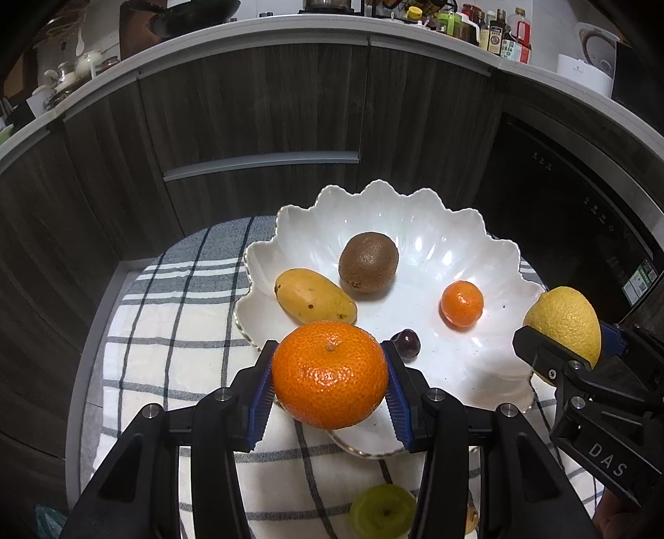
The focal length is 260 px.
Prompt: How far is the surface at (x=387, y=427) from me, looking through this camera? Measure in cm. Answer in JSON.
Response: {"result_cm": 16}

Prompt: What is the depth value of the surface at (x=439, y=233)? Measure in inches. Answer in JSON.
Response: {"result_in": 11}

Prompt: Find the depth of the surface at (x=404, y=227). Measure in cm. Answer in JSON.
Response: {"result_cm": 29}

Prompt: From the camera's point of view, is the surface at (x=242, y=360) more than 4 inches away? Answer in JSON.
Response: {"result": true}

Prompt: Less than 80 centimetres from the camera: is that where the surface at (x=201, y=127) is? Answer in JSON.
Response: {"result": true}

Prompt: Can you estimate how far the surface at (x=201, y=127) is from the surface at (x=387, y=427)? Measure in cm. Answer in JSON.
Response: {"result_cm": 74}

